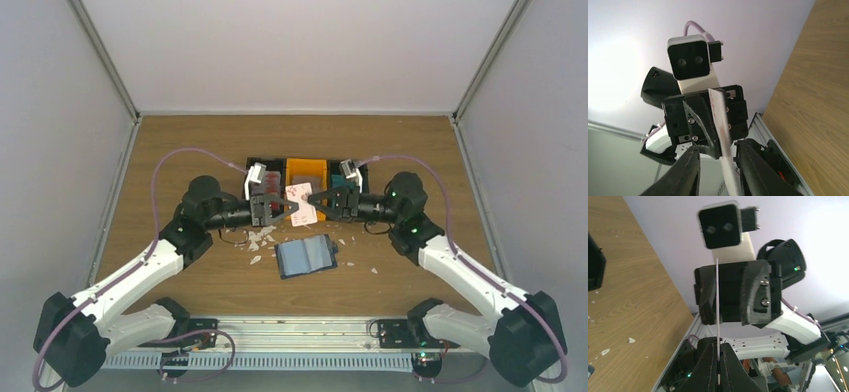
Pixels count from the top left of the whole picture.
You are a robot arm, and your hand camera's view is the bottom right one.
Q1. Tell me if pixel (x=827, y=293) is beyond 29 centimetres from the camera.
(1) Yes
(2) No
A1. 1

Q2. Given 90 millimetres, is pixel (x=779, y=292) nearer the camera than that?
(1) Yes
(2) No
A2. 2

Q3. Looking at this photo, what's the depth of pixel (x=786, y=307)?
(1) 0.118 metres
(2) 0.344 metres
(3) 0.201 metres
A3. 2

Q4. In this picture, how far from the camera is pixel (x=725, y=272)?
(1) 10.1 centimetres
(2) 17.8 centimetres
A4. 2

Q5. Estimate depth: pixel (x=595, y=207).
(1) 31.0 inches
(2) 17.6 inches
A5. 2

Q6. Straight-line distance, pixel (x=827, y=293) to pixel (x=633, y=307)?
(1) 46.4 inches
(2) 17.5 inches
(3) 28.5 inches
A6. 3

